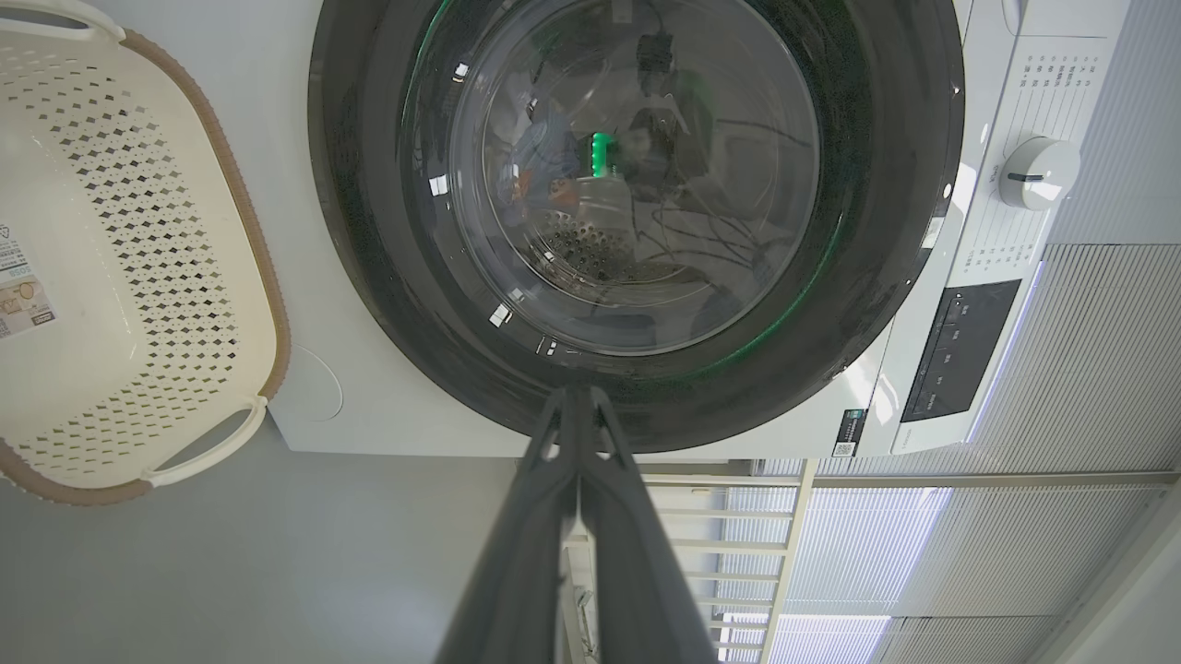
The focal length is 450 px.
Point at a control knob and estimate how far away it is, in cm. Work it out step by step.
Location: (1038, 172)
Opposite edges: (1032, 209), (1046, 137)
Span in the image = √((1046 − 1032)² + (209 − 137)²) = 73 px
Physical span ≈ 4.8 cm
Depth = focal length × physical span ÷ span in the image = 450 × 4.8 ÷ 73 = 29.6 cm
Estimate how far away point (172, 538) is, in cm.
39.5
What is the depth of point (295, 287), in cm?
41.5
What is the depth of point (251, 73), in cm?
32.7
